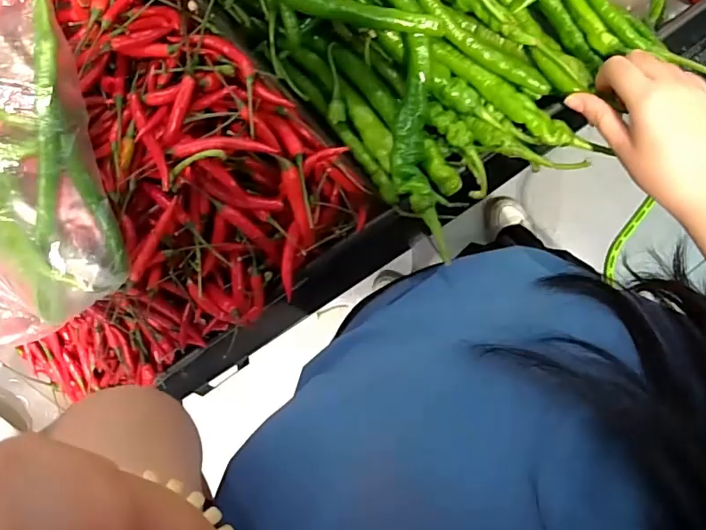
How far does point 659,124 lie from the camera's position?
0.290m

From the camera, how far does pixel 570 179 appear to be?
4.089 ft

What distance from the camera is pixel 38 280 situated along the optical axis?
34.5 centimetres

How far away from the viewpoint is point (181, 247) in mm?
409

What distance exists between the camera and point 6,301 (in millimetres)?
360

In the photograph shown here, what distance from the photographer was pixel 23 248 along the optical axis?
319 mm

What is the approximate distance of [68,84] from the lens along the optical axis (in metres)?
0.320

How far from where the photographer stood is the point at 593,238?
4.090 feet

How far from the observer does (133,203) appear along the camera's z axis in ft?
1.324
